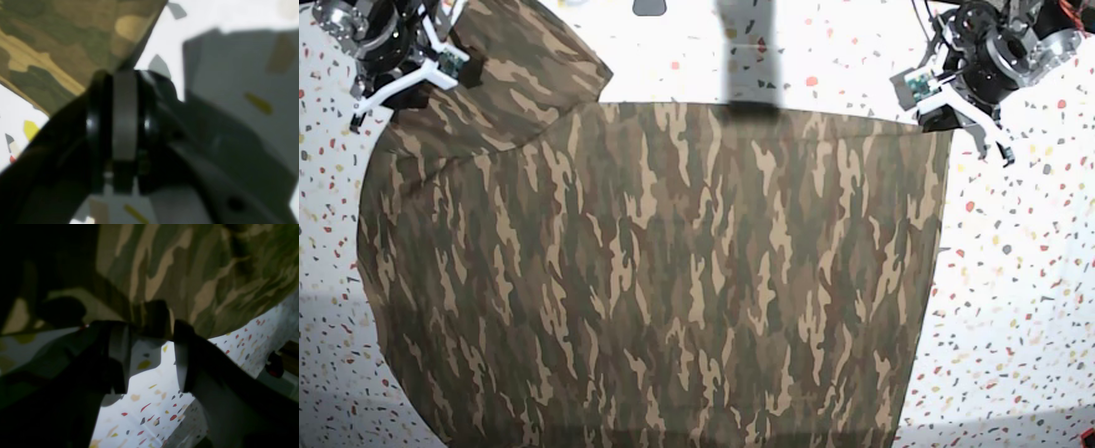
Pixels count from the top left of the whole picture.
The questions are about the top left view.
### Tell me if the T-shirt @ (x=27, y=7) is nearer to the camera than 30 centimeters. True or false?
true

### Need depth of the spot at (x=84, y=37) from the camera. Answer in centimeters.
Estimated at 12.4 centimeters.

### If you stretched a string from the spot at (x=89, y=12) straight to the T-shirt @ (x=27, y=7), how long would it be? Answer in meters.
0.036 meters

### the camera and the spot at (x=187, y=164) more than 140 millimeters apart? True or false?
false

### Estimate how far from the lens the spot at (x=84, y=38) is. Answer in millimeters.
Estimated at 124 millimeters.

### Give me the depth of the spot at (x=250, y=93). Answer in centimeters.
Depth: 9.8 centimeters.

